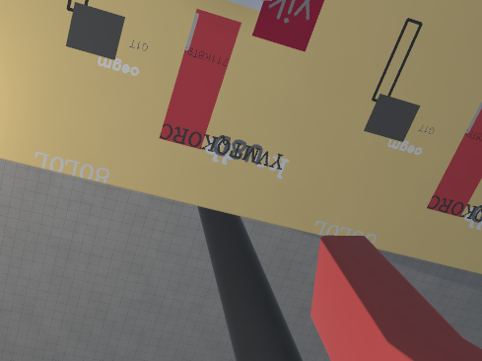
Input: if the hand moves 20 centimetres straight ahead, does it still fall short of the spot at pixel (378, 34)
Output: yes
Input: Looking at the gripper, is the spot at pixel (186, 133) off to its left or its right?
Output: right
Input: Looking at the gripper, is the spot at pixel (378, 34) off to its left or its right?
Output: right
Input: How much should the hand move up or down, in its own frame, to line up with the spot at pixel (378, 34)? Use cm. No need to be exact. Number only. Positive means up.
Output: +2
Input: How much does the wrist need to advance for the fingertips to be even with the spot at pixel (186, 133)? Use cm. No need to be exact. Number only.
Output: 38
